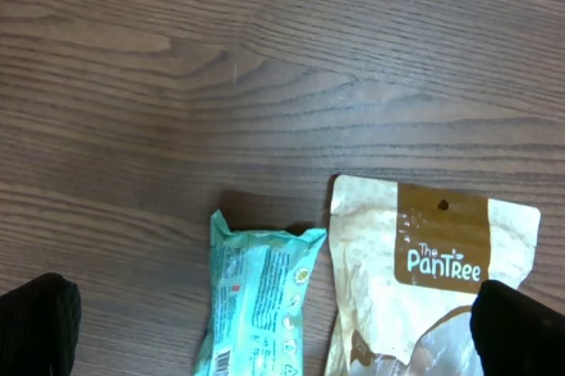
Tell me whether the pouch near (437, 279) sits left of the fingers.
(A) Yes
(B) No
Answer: B
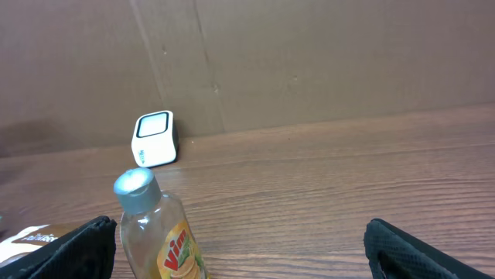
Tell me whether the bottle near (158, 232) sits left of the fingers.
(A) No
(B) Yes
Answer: B
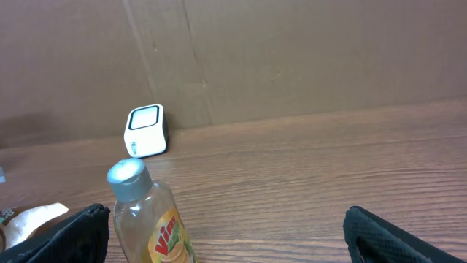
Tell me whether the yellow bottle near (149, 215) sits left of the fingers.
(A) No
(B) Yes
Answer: B
